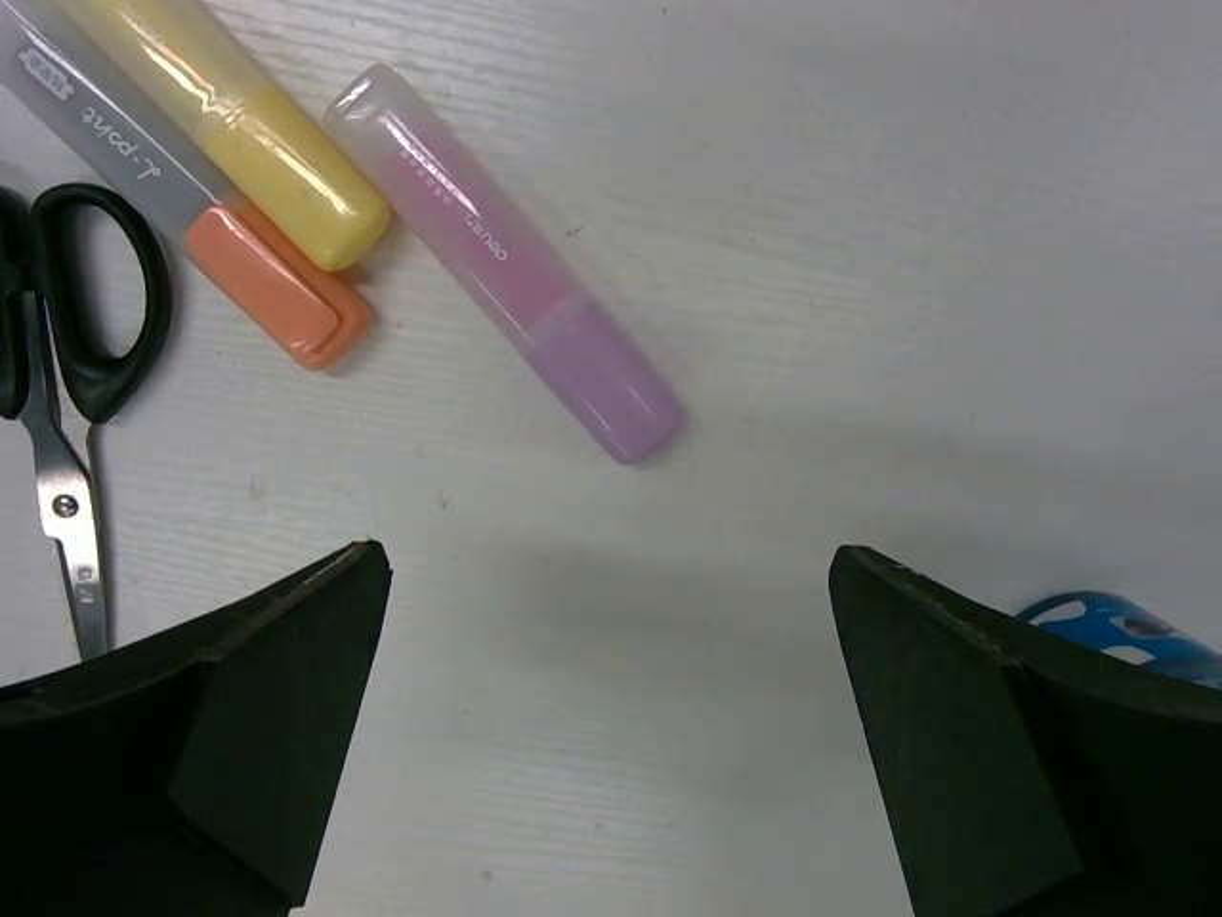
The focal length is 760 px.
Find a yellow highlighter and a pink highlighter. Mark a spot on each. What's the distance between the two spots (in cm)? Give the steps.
Yellow highlighter: at (172, 46), depth ≈ 17.3 cm
Pink highlighter: at (384, 125), depth ≈ 18.2 cm
Difference across the image ≈ 4.9 cm
Depth difference = 18.2 − 17.3 = 0.9 cm
Distance = √(difference across the image² + depth difference²) = √(4.9² + 0.9²) = 5.0 cm
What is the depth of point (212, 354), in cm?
20.4
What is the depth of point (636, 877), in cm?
25.2
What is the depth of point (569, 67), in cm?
19.1
